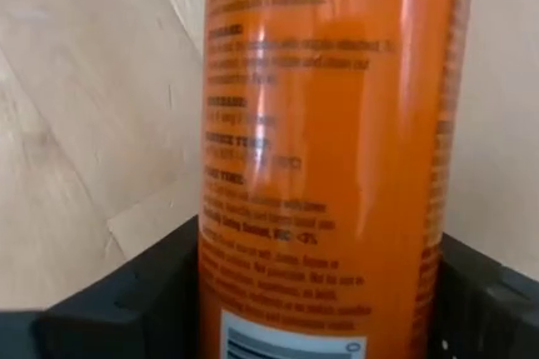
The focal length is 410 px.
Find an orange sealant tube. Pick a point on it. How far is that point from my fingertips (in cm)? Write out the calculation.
Where the fingertips would meet: at (302, 247), depth ≈ 10.9 cm
Orange sealant tube: at (335, 28), depth ≈ 5.8 cm
Ahead = object depth − fingertip depth = 5.8 − 10.9 = -5.1 cm
Right of the fingertips ≈ 0.0 cm
Down from the fingertips ≈ -4.0 cm
Distance = √(ahead² + right² + down²) = √((-5.1)² + 0.0² + (-4.0)²) = 6.5 cm
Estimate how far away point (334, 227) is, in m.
0.061
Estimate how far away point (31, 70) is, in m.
0.104
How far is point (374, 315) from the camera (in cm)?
6.4
